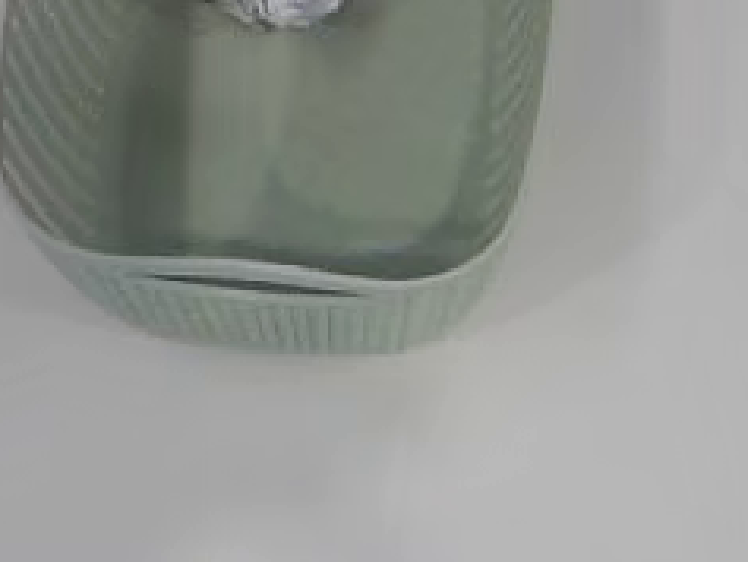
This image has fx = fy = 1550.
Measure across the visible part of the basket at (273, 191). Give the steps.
Physical span ≈ 16.0 cm
Edge pixels: (4, 42), (547, 42)
Span in the image = 547 - 4 = 543 px
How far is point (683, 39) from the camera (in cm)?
55.3
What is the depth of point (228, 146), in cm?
53.1
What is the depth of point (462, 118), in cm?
53.9
